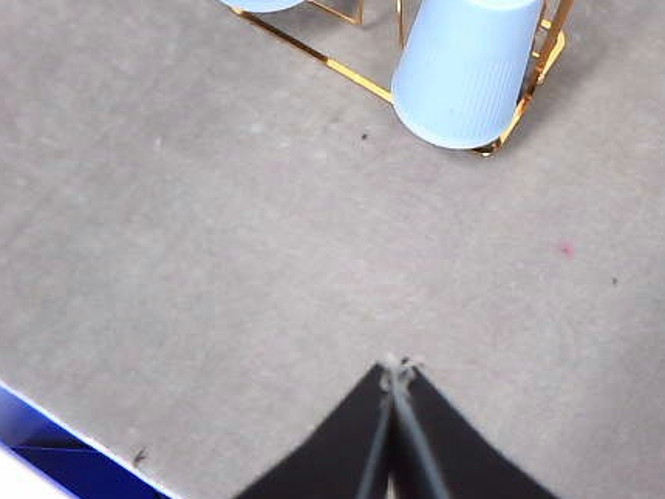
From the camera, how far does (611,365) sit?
42.7 cm

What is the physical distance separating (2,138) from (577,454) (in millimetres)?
416

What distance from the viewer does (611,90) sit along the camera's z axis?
1.632 feet

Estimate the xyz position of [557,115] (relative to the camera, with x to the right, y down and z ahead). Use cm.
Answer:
(16.2, -9.7, 49.1)

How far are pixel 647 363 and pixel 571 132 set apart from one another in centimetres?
17.0

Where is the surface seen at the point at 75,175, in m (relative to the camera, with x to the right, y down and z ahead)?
(-0.165, -0.048, 0.471)

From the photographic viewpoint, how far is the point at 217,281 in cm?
44.7

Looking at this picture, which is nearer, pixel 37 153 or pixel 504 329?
pixel 504 329

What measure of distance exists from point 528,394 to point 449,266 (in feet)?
0.311

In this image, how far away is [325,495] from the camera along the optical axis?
0.084 metres

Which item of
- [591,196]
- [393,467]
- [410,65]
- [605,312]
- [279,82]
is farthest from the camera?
[279,82]

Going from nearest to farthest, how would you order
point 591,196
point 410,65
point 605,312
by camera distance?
point 410,65
point 605,312
point 591,196

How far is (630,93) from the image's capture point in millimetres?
496

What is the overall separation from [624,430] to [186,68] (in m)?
0.377

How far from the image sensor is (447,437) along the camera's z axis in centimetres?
9.8

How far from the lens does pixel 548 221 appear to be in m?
0.461

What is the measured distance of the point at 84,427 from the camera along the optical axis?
415 mm

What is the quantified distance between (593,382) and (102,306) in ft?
1.000

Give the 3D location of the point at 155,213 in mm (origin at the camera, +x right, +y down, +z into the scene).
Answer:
(-113, -23, 462)

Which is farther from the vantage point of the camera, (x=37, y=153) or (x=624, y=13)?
(x=624, y=13)

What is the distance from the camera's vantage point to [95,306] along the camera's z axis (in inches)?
17.33

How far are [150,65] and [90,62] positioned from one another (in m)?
0.040

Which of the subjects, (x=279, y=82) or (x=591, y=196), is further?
(x=279, y=82)
